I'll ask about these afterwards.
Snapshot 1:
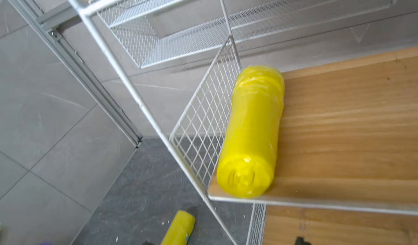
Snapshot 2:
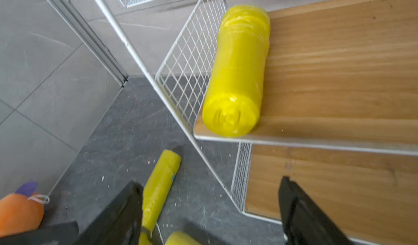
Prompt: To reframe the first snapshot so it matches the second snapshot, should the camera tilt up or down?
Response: down

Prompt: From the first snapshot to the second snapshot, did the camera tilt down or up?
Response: down

